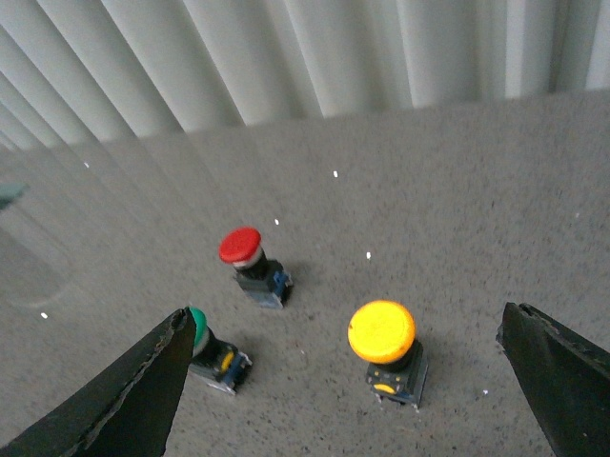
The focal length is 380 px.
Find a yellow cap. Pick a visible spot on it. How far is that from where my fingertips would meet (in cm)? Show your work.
Where the fingertips would meet: pixel (335, 317), depth ≈ 10.0 cm
Yellow cap: pixel (382, 327), depth ≈ 21.7 cm
Forward = object depth − fingertip depth = 21.7 − 10.0 = 11.7 cm
Right of the fingertips ≈ 3.6 cm
Down from the fingertips ≈ 3.2 cm
Straight-line distance = √(forward² + right² + down²) = √(11.7² + 3.6² + 3.2²) = 12.7 cm
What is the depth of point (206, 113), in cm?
69.1
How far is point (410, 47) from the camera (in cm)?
47.3
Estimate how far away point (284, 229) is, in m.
0.428
